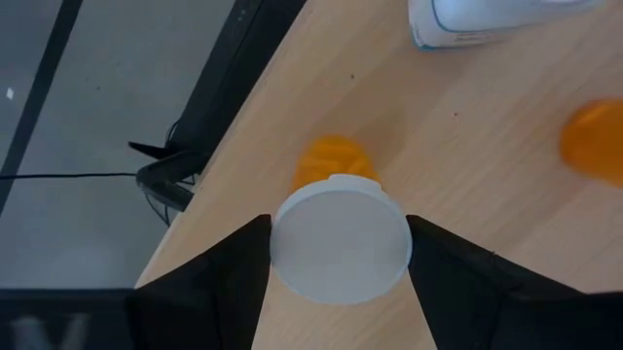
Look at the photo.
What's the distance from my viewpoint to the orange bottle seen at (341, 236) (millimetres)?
94 millimetres
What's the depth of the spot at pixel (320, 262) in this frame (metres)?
0.097 metres
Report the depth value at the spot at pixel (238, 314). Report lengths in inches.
2.8 inches
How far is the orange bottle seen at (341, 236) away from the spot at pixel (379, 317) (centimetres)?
12.2 centimetres
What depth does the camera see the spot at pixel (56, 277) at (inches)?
61.2 inches
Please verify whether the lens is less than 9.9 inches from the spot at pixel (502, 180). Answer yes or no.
yes
